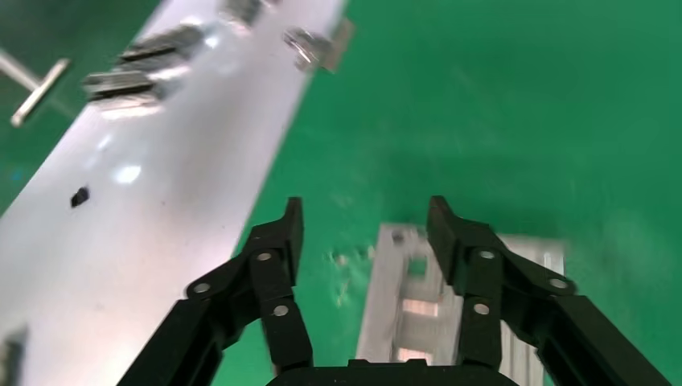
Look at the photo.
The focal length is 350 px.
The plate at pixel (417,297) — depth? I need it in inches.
About 8.3 inches.

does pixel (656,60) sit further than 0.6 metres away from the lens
No.

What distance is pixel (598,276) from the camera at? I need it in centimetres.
About 20.0 centimetres.

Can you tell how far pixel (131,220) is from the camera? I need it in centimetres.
About 43.8 centimetres.

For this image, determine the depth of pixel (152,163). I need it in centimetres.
About 46.6 centimetres.

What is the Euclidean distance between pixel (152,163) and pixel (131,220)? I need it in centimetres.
About 8.1 centimetres.

